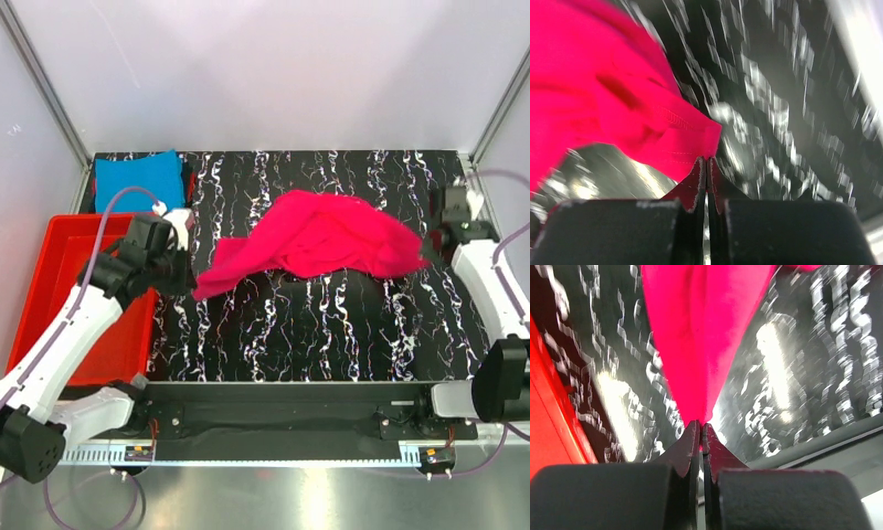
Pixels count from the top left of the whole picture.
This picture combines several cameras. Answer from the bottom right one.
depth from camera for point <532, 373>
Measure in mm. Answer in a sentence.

The z-distance from the camera to point <532, 373> is 198 millimeters.

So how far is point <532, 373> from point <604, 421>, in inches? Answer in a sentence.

The distance separating point <532, 373> and point <604, 421> is roughly 4.5 inches.

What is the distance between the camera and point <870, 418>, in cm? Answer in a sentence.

The distance from the camera to point <870, 418> is 40.7 centimeters.

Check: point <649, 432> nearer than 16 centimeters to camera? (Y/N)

N.

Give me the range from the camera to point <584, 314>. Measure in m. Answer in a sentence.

Looking through the camera, point <584, 314> is about 0.265 meters away.

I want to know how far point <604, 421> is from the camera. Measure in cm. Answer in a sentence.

Point <604, 421> sits 29.6 centimeters from the camera.

